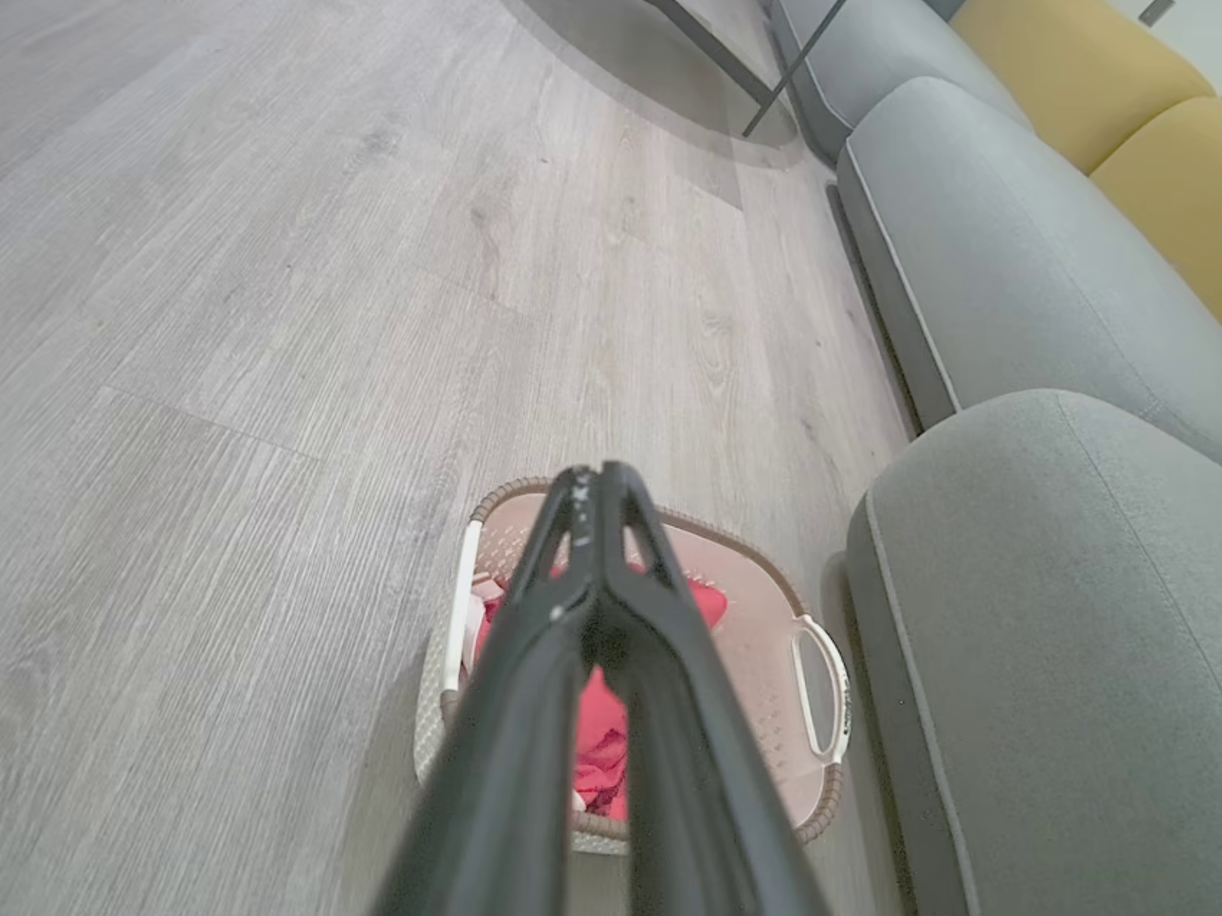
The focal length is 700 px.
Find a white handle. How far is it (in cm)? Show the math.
Pixel: (831, 752)
Endpoints: (810, 617), (837, 762)
Span in the image = √((837 - 810)² + (762 - 617)²) = 147 px
True span ≈ 10.6 cm
Depth = focal length × true span / span in the image = 700 × 10.6 / 147 = 50.5 cm
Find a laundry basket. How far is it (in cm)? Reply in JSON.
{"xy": [762, 630], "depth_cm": 58.8}
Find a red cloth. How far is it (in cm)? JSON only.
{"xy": [601, 767], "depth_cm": 50.4}
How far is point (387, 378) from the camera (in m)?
0.72
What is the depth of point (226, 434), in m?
0.60
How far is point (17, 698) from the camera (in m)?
0.42
